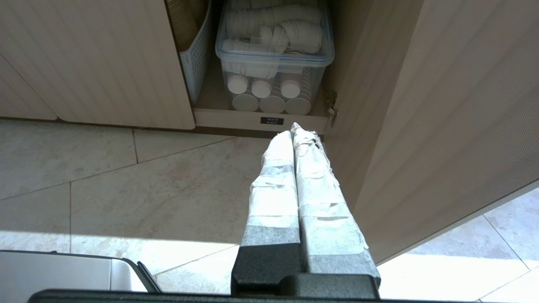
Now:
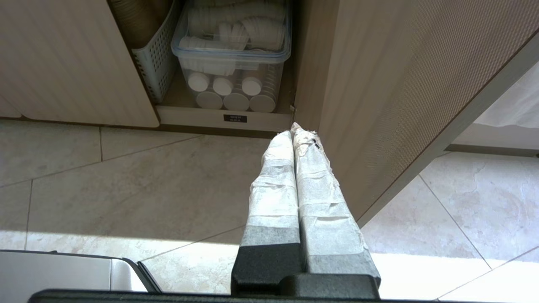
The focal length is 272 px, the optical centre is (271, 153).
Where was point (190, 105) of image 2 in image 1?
[226, 107]
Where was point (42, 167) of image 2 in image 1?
[79, 169]
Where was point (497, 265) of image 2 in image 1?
[534, 266]
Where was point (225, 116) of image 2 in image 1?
[262, 118]
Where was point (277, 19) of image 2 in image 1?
[314, 22]
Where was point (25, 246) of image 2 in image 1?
[70, 249]
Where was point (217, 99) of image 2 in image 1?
[253, 101]
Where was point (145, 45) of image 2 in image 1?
[188, 47]
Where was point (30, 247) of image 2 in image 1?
[75, 250]
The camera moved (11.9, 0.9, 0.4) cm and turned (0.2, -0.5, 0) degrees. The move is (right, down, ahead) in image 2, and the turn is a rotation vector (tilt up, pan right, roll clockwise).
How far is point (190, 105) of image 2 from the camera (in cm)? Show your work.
In image 1: (226, 107)
Lens distortion: small
With the camera's turn undone = (226, 107) rotated by (-0.2, 0.5, 0) degrees = (228, 108)
Disparity in x = 228 - 190 = 38 px
Pixels from centre = 228 - 271 = -43 px
Depth = (focal length * move right - pixels from centre * move ahead) / disparity = (272 * 11.9 - (-43) * 0.4) / 38 = (3236.8 - (-17.2)) / 38 = 3254 / 38 = 85.6 cm
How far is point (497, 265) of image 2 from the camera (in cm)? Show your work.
In image 1: (534, 266)
Lens distortion: small
With the camera's turn undone = (534, 266) rotated by (-0.2, 0.5, 0) degrees = (539, 268)
Disparity in x = 539 - 497 = 42 px
Pixels from centre = 539 - 271 = 268 px
Depth = (focal length * move right - pixels from centre * move ahead) / disparity = (272 * 11.9 - 268 * 0.4) / 42 = (3236.8 - 107.2) / 42 = 3129.6 / 42 = 74.5 cm
